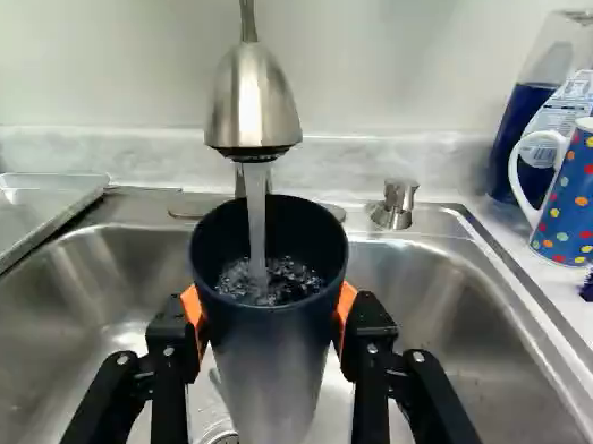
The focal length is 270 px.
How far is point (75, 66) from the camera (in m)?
0.417
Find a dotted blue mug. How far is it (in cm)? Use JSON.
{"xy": [576, 221], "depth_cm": 27.2}
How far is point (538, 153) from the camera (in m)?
0.306
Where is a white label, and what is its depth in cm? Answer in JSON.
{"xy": [570, 102], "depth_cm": 28.0}
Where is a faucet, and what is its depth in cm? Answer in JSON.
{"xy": [253, 122], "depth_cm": 13.0}
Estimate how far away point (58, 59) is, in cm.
41.5
